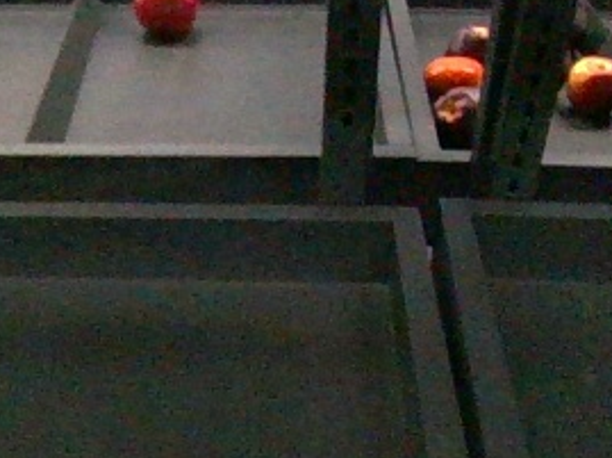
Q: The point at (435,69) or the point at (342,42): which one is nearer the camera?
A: point at (342,42)
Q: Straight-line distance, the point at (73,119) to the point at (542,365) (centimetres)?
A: 68.8
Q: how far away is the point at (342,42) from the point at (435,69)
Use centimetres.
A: 42.4
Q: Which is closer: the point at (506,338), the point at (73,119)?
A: point at (506,338)
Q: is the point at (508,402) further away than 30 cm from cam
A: yes
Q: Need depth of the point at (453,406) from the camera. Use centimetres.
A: 67.1
